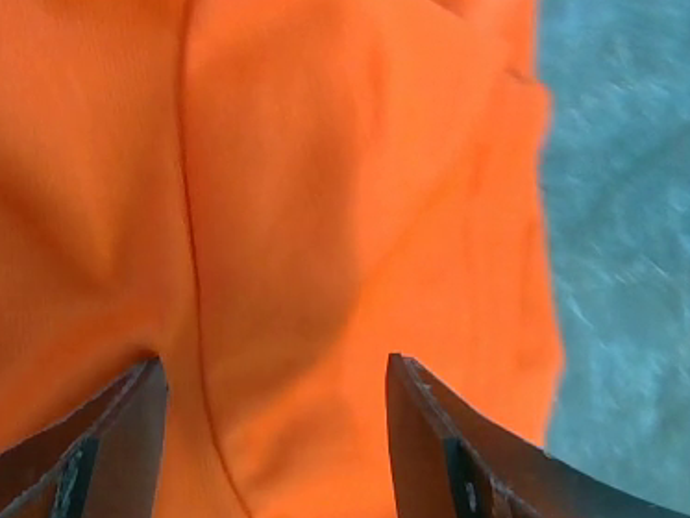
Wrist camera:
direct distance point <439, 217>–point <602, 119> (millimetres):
93
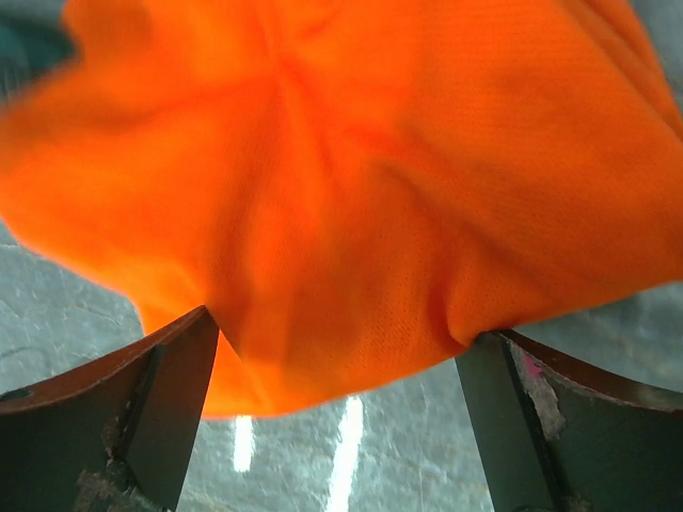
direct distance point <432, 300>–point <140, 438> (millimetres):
81
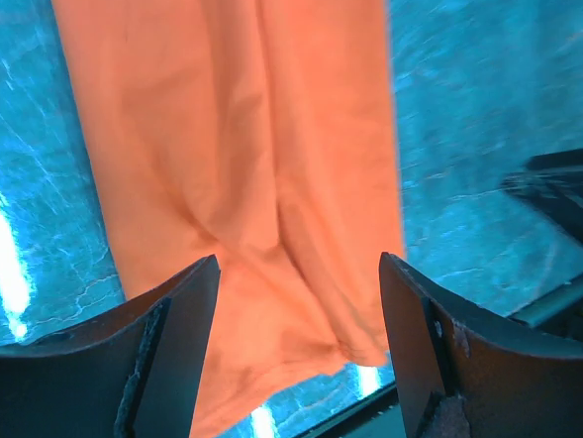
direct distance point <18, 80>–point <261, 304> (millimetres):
183
